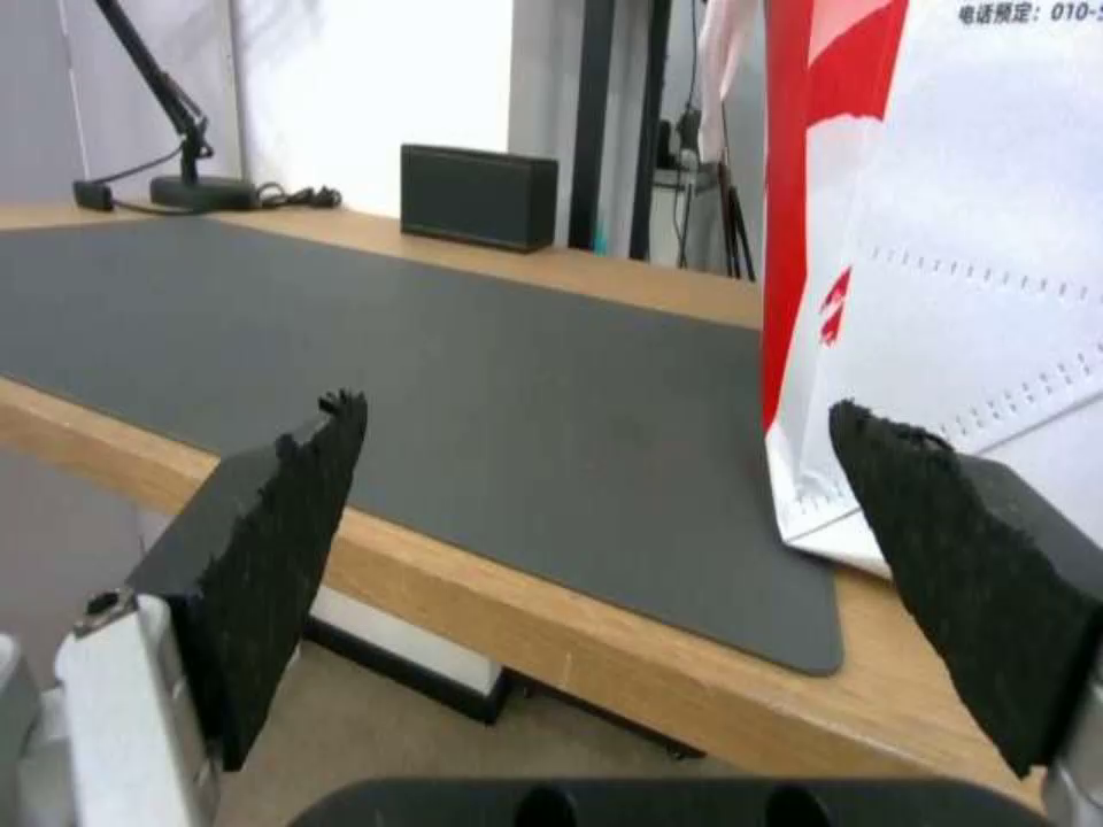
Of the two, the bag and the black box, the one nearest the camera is the bag.
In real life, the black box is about 22.4 cm long.
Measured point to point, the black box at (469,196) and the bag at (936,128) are 65.4 cm apart.
